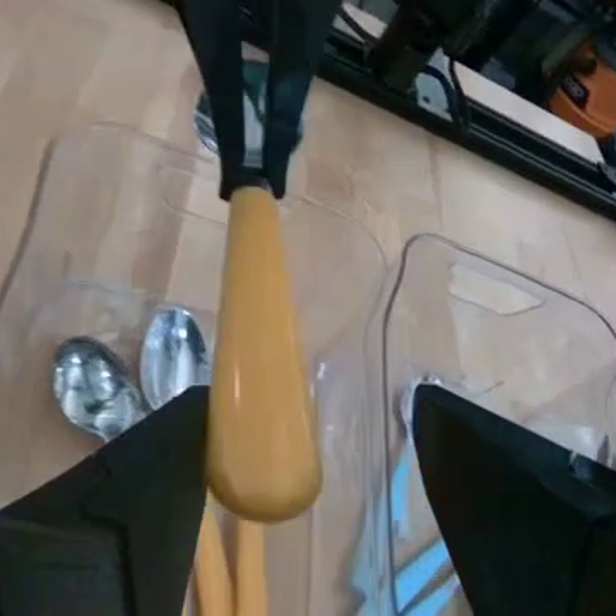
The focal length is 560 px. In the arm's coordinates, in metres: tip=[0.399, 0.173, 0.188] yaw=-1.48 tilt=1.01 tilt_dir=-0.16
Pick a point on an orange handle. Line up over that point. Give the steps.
Orange handle: pixel (264, 459)
Going straight down, the gripper lands at: (129, 569)
Error right in the image ≈ -0.014 m, after correcting for the viewing angle (in raw pixels, the point is right of the landing spot)
Error up in the image ≈ -0.016 m, after correcting for the viewing angle (in raw pixels, the point is above the landing spot)
Image right, in the arm's axes = (cos(yaw), sin(yaw)) = (cos(-1.48), sin(-1.48)) = (0.091, -0.996)
Image up, in the arm's axes = (-sin(yaw), cos(yaw)) = (0.996, 0.091)
Move = error right · image right + error up · image up = -0.014 · (0.091, -0.996) + (-0.016) · (0.996, 0.091) = (-0.017, 0.012) m
Goal = tip + move = (0.399, 0.173) + (-0.017, 0.012) = (0.382, 0.185) m
Length of the move = √((-0.017)² + 0.012²) = 0.021 m
Lined up to begin with (within 0.02 m)? 0.021 ≥ 0.02, so no
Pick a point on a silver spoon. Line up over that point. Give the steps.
Silver spoon: pixel (96, 394)
Going straight down, the gripper lands at: (129, 569)
Error right in the image ≈ -0.029 m
Error up in the image ≈ 0.079 m
Image right, in the arm's axes = (cos(yaw), sin(yaw)) = (cos(-1.48), sin(-1.48)) = (0.091, -0.996)
Image up, in the arm's axes = (-sin(yaw), cos(yaw)) = (0.996, 0.091)
Move = error right · image right + error up · image up = -0.029 · (0.091, -0.996) + 0.079 · (0.996, 0.091) = (0.076, 0.036) m
Goal = tip + move = (0.399, 0.173) + (0.076, 0.036) = (0.475, 0.209) m
Length of the move = √(0.076² + 0.036²) = 0.084 m
Lined up to begin with (within 0.02 m)? 0.084 ≥ 0.02, so no
